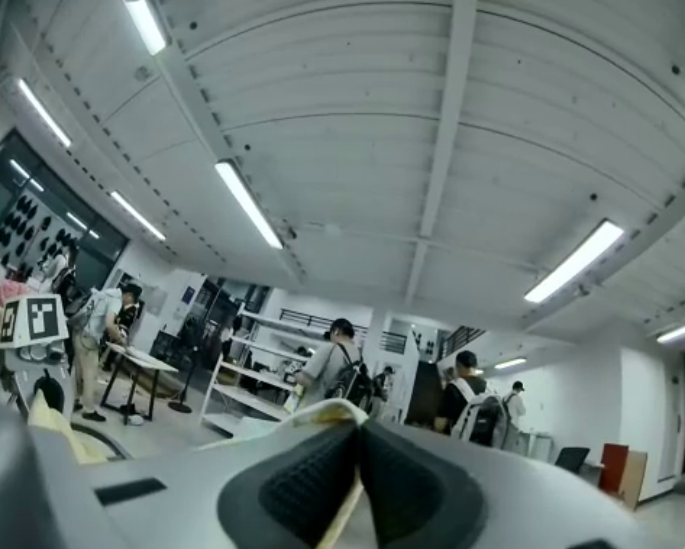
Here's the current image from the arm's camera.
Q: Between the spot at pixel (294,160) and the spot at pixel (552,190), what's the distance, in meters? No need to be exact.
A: It's about 2.20 meters.
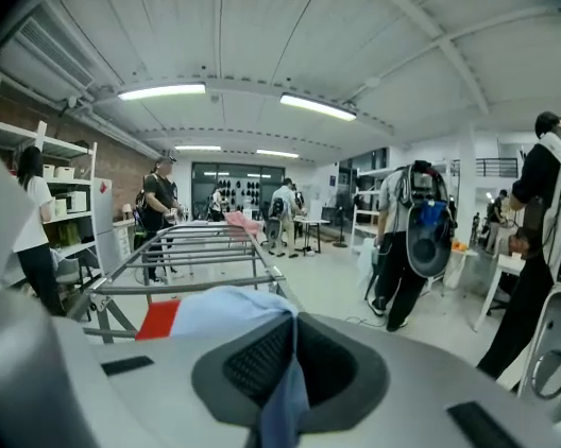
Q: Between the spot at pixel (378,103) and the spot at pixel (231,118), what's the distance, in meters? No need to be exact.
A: It's about 2.89 meters.
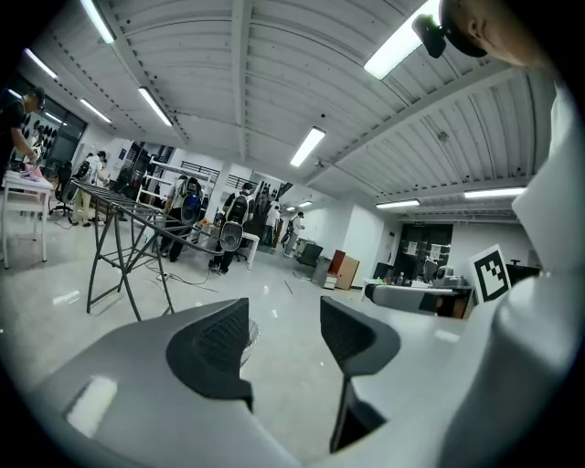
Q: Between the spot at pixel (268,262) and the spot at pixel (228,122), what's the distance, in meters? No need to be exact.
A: It's about 3.76 meters.
